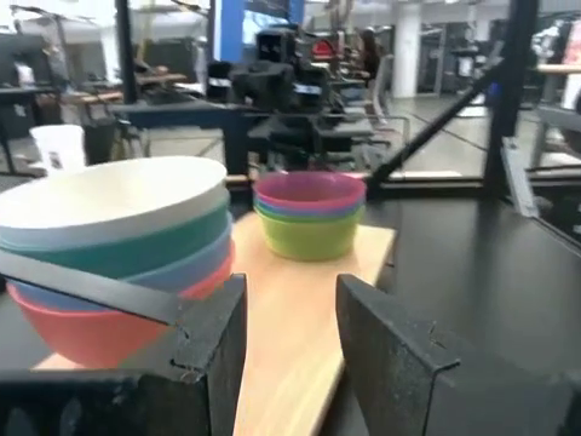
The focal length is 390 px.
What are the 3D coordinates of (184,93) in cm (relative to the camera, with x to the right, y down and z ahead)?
(-31.5, -36.9, 114.3)

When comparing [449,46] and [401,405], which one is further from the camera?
[449,46]

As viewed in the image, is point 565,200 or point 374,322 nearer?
point 374,322

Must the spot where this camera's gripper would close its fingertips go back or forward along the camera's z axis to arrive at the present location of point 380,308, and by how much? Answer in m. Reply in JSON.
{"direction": "back", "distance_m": 0.026}

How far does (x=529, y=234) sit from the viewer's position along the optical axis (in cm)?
56.5

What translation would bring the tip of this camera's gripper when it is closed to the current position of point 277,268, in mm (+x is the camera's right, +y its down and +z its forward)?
(-14, 32, 299)

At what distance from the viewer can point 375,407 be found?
81 mm

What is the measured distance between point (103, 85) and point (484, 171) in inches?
180.19

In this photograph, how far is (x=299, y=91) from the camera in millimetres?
557

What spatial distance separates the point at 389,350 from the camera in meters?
0.074

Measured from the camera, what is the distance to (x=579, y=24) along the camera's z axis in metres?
2.869

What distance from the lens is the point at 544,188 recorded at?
74.7cm

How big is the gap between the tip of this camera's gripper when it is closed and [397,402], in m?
0.045

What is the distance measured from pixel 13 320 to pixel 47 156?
3.635 meters

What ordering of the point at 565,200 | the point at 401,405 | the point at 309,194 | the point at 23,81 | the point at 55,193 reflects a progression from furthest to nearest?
the point at 23,81, the point at 565,200, the point at 309,194, the point at 55,193, the point at 401,405

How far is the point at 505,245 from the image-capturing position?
1.745 ft

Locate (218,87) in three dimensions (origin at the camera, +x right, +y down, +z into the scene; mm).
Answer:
(-109, -197, 587)

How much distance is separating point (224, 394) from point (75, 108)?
15.030 feet

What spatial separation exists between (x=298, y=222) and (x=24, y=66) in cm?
452.2

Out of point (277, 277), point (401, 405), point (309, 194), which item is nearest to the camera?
point (401, 405)

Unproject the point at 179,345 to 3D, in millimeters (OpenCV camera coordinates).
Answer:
(-19, 21, 64)

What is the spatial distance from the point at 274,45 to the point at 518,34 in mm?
396

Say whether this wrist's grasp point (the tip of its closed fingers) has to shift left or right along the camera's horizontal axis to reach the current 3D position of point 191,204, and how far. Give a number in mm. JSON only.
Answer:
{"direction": "left", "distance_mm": 65}

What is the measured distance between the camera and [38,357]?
0.335 m

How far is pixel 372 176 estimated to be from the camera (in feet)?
2.501

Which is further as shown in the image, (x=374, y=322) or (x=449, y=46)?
(x=449, y=46)

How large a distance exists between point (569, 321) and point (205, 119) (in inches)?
38.06
